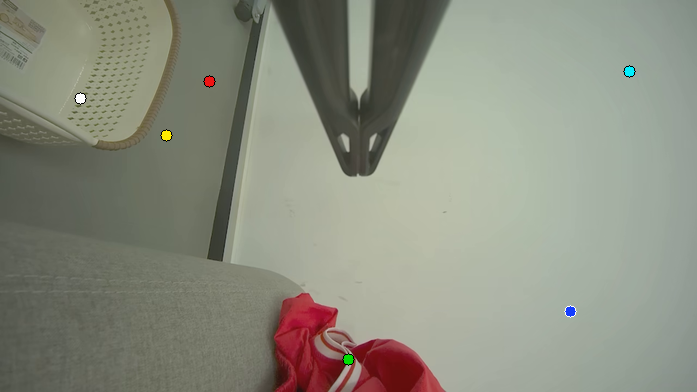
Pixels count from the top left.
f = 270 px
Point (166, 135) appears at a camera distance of 22.3 inches.
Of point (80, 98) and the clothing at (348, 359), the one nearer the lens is the clothing at (348, 359).
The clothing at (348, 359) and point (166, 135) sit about 22.7 inches from each other.
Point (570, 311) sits 20.0 inches from the camera.
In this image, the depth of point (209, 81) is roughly 28.5 inches.
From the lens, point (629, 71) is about 27.4 inches away.
